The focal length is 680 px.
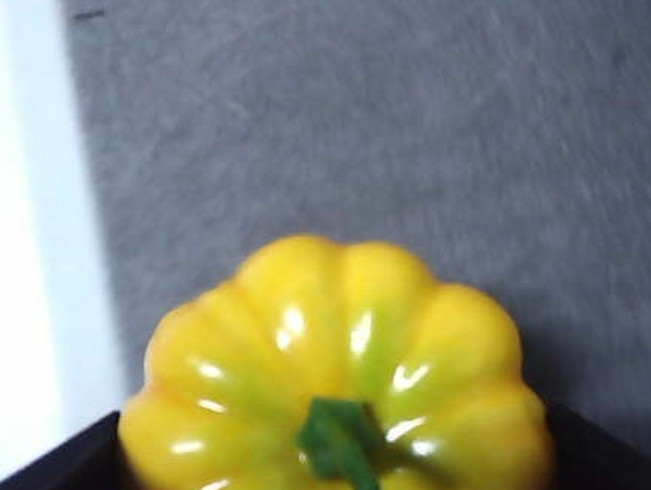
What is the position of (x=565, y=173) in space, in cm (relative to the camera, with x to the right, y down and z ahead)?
(6.0, -1.8, 17.0)

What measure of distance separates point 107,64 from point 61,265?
56 mm

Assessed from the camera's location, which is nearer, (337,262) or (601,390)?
(337,262)

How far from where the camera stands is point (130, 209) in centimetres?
18.1

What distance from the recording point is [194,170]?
0.181 meters

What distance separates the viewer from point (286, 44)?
7.26 inches

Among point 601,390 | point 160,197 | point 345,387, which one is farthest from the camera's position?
point 160,197

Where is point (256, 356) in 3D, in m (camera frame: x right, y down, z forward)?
(-0.010, 0.017, 0.102)

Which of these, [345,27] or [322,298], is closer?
[322,298]

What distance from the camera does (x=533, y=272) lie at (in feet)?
0.544

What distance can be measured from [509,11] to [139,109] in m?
0.101

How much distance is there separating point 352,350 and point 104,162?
111 mm

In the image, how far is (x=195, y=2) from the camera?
0.190 m

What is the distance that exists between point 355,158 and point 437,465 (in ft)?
0.318

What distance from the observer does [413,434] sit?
0.322ft

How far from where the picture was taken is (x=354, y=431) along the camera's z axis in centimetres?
9.4

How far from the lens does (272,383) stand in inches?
3.94
